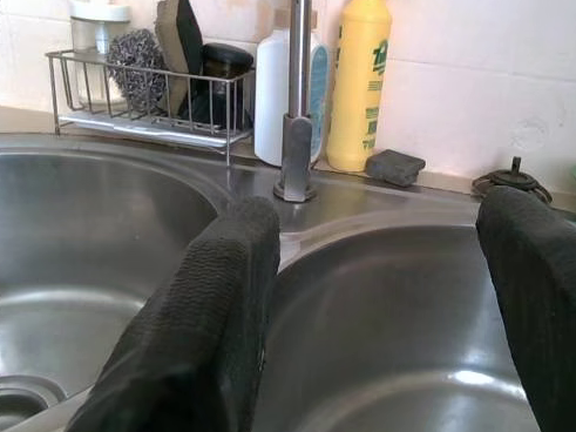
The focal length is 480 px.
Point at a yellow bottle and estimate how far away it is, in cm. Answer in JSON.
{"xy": [366, 19], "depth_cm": 44.3}
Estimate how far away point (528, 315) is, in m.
0.077
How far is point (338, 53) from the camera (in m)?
0.461
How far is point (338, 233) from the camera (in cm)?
38.9
